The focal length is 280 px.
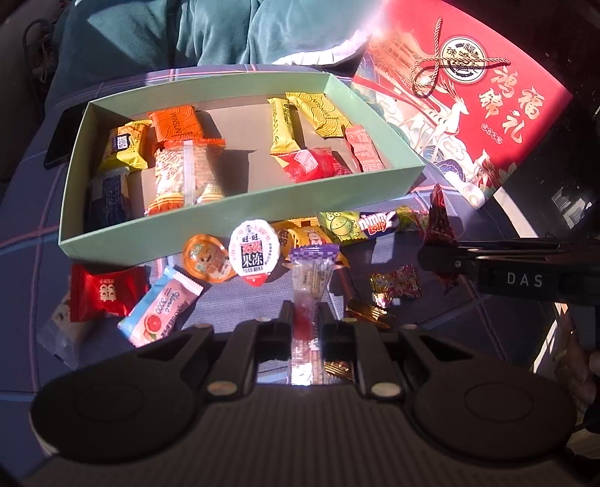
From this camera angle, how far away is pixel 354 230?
0.27 m

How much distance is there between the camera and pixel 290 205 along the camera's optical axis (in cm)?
25.4

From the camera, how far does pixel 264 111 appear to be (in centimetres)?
39.1

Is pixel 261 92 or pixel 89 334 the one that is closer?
pixel 89 334

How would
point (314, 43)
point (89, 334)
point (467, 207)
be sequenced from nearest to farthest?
point (89, 334)
point (467, 207)
point (314, 43)

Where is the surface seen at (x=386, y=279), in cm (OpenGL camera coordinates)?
(8.1, -3.8, -26.5)

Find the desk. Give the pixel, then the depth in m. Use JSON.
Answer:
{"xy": [244, 304], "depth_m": 0.229}

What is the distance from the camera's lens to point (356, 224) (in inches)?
10.87

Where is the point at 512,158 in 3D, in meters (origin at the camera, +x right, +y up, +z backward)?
(0.303, 0.120, -0.311)

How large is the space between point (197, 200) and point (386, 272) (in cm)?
19.9

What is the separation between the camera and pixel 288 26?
0.45 meters

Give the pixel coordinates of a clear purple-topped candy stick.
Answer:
(311,284)

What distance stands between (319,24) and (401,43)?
0.18 metres

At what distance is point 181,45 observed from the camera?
1.597ft

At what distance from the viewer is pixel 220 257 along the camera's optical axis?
234 millimetres

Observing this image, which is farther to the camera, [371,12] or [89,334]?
[371,12]

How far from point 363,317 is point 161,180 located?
9.20 inches

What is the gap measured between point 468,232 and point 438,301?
0.14 meters

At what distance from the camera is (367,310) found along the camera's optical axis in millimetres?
246
